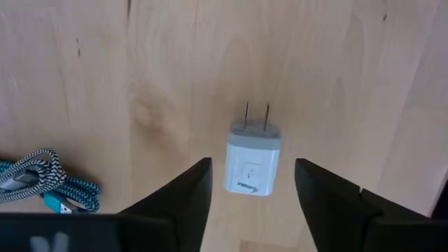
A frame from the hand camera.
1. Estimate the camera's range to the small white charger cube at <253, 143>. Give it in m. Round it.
The camera is 0.13 metres from the small white charger cube at <253, 143>.
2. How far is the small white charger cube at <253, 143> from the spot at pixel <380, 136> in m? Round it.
It's about 0.09 metres.
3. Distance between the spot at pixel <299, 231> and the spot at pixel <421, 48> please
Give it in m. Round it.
approx 0.15 metres
